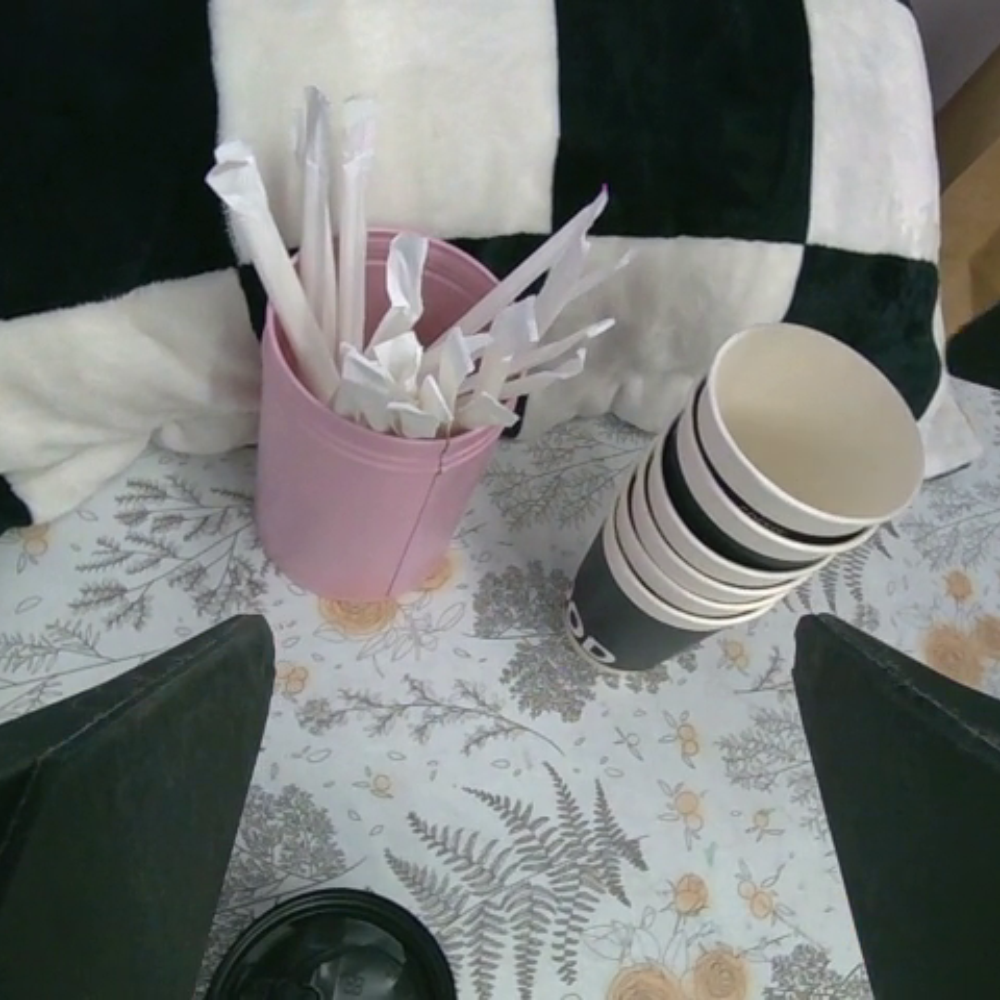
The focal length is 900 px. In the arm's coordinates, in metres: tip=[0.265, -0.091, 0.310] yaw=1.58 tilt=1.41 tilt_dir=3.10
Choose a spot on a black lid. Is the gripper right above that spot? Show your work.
Black lid: pixel (340, 946)
Going straight down, the gripper lands at: (343, 875)
Offset right in the picture ≈ -0.003 m
Offset up in the picture ≈ -0.032 m
Picture right, in the arm's axes = (cos(yaw), sin(yaw)) = (cos(1.58), sin(1.58)) = (-0.009, 1.000)
Picture up, in the arm's axes = (-sin(yaw), cos(yaw)) = (-1.000, -0.009)
Move = offset right · picture right + offset up · picture up = -0.003 · (-0.009, 1.000) + (-0.032) · (-1.000, -0.009) = (0.032, -0.003) m
Target = tip + move = (0.265, -0.091) + (0.032, -0.003) = (0.297, -0.094) m
Distance to move = √(0.032² + (-0.003)²) = 0.032 m
Lined up (within 0.02 m)? 0.032 ≥ 0.02, so no
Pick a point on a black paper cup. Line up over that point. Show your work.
Black paper cup: pixel (628, 630)
Going straight down, the gripper lands at: (343, 875)
Offset right in the picture ≈ 0.113 m
Offset up in the picture ≈ 0.105 m
Picture right, in the arm's axes = (cos(yaw), sin(yaw)) = (cos(1.58), sin(1.58)) = (-0.009, 1.000)
Picture up, in the arm's axes = (-sin(yaw), cos(yaw)) = (-1.000, -0.009)
Move = offset right · picture right + offset up · picture up = 0.113 · (-0.009, 1.000) + 0.105 · (-1.000, -0.009) = (-0.106, 0.112) m
Target = tip + move = (0.265, -0.091) + (-0.106, 0.112) = (0.159, 0.021) m
Distance to move = √((-0.106)² + 0.112²) = 0.154 m
Lined up before the move (within 0.02 m)? 0.154 ≥ 0.02, so no
